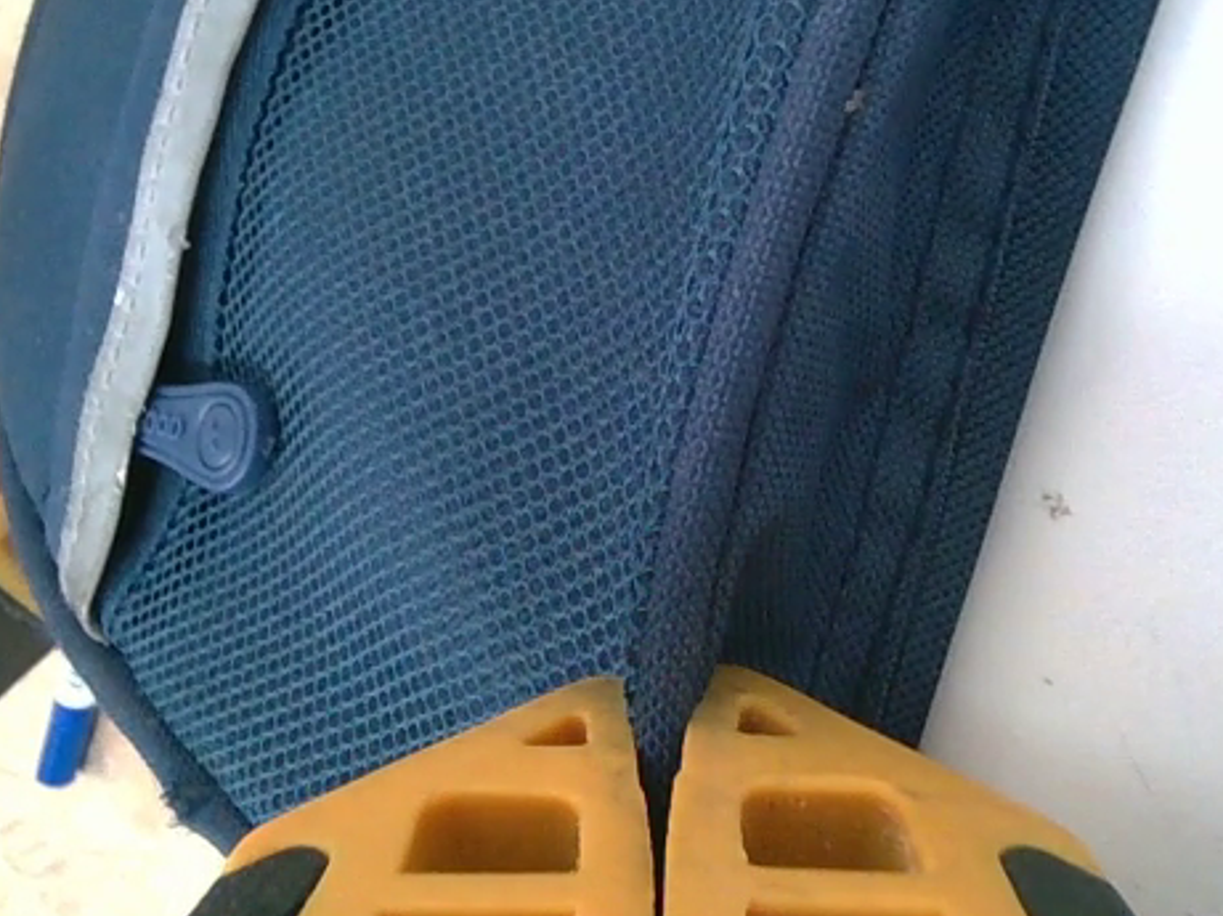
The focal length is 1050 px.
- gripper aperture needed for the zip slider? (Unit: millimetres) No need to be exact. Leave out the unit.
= 12
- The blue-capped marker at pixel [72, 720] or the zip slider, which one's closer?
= zip slider
